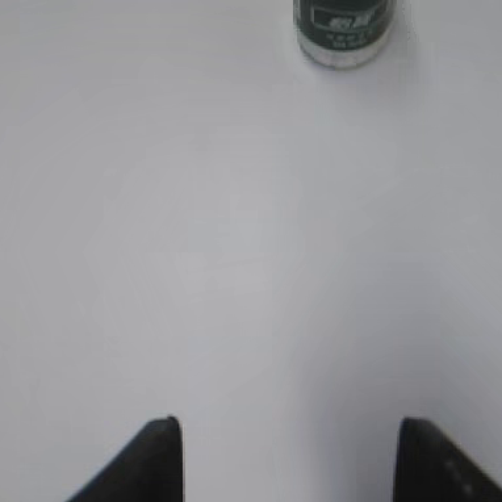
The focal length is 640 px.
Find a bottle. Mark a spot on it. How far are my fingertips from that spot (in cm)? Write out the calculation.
Where the fingertips would meet: at (286, 482), depth ~ 12.0 cm
Bottle: at (341, 33), depth ~ 35.5 cm
Forward = object depth - fingertip depth = 35.5 - 12.0 = 23.5 cm
Right of the fingertips ~ 3.5 cm
Down from the fingertips ~ -17.6 cm
Distance = sqrt(forward**2 + right**2 + down**2) = sqrt(23.5**2 + 3.5**2 + (-17.6)**2) = 29.6 cm
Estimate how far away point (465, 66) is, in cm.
38.8
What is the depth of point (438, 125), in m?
0.382
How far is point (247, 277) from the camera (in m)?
0.375
